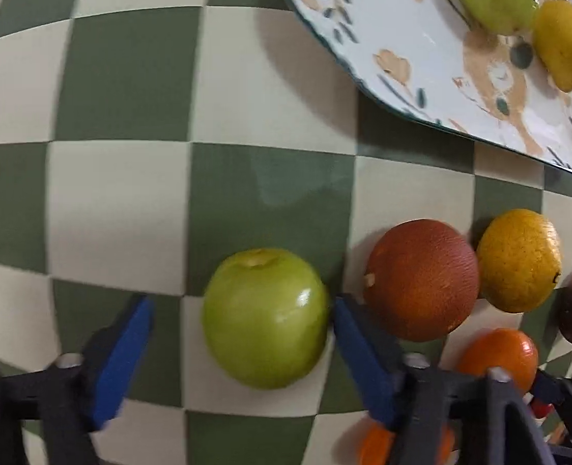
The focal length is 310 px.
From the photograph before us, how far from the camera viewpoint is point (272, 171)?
146mm

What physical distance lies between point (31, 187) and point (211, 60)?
121mm

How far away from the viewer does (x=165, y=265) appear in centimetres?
14.5

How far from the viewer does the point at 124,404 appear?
15.3cm

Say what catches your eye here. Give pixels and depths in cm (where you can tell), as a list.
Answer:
- green apple (265, 319): 10.4 cm
- table (116, 184): 13.7 cm
- lemon (567, 44)

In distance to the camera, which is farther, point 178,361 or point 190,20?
point 178,361

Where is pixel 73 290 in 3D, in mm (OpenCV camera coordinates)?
(-115, 34, 140)

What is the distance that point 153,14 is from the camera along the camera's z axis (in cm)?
12.6

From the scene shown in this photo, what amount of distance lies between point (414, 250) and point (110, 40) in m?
0.181

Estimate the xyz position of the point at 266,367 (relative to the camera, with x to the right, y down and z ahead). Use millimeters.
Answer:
(-6, 49, 107)

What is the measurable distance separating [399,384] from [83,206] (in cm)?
15.8

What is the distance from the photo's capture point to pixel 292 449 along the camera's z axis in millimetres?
171

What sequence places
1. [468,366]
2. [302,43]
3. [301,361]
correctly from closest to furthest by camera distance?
[301,361], [302,43], [468,366]

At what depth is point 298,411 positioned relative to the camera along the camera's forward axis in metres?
0.167

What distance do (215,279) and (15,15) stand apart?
8.68 inches

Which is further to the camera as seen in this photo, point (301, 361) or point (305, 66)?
point (305, 66)

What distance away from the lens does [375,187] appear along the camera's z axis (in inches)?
6.03

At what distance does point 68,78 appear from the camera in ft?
0.407
